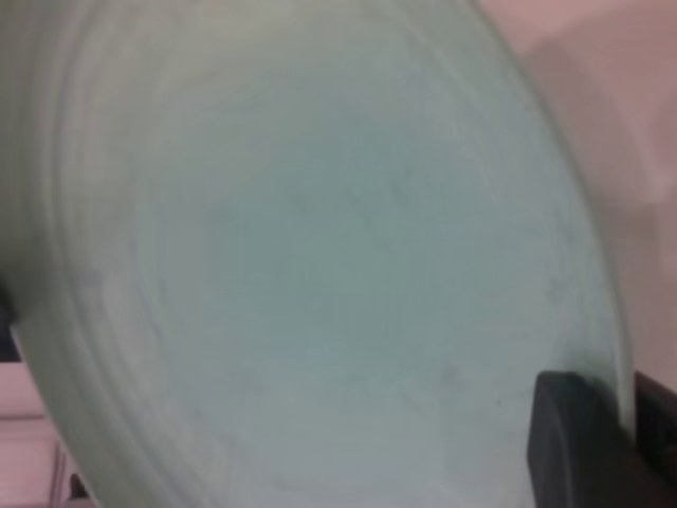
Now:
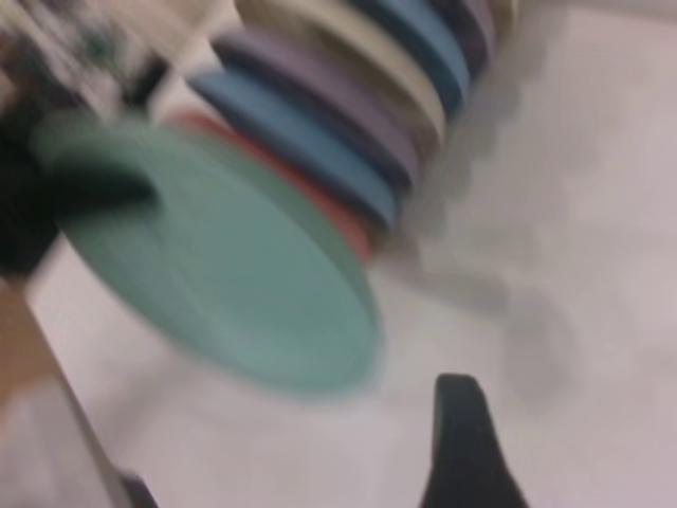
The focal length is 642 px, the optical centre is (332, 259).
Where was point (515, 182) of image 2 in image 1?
out of view
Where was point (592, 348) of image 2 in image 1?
[608, 140]
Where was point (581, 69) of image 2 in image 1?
out of view
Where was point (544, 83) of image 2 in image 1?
out of view
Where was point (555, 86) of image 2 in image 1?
out of view
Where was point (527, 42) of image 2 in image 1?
out of view
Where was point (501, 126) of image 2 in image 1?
out of view
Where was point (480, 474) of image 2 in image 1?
on the gripper
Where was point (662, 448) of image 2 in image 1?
out of view
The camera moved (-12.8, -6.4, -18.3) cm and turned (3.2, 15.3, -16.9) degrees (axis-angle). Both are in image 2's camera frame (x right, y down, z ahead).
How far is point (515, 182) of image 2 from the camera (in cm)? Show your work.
Match in image 1: out of view, so can't triangulate
Depth ≈ 49.0 cm
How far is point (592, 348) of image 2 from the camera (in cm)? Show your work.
Match in image 1: (608, 140)
Lens distortion: small
Corrected for the turn = (608, 140) rotated by (-3.2, -15.3, 16.9) degrees = (438, 238)
Shift in x = 438 - 592 = -154 px
Pixels from centre = 438 - 332 = 106 px
Depth = (focal length * move right - pixels from centre * move ahead) / shift = (642 * (-12.8) - 106 * (-18.3)) / (-154) = (-8217.6 - (-1939.8)) / (-154) = -6277.8 / (-154) = 40.8 cm
